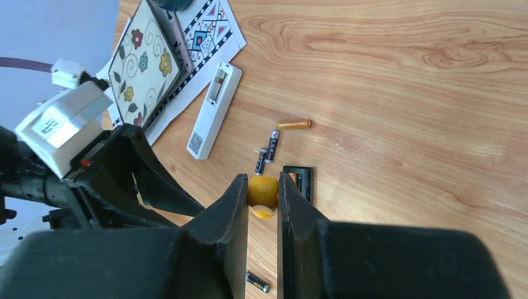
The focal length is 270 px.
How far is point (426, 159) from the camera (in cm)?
23.7
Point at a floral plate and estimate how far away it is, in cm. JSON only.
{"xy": [144, 71], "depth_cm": 52.7}
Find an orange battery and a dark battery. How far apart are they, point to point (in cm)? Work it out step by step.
Orange battery: at (303, 124), depth ≈ 30.7 cm
Dark battery: at (274, 137), depth ≈ 33.3 cm
Offset in the image plane ≈ 3.5 cm
Depth offset = 33.3 − 30.7 = 2.6 cm
Distance = √(offset in the image plane² + depth offset²) = √(3.5² + 2.6²) = 4.4 cm
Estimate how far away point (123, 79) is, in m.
0.580
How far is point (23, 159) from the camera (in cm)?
23.7
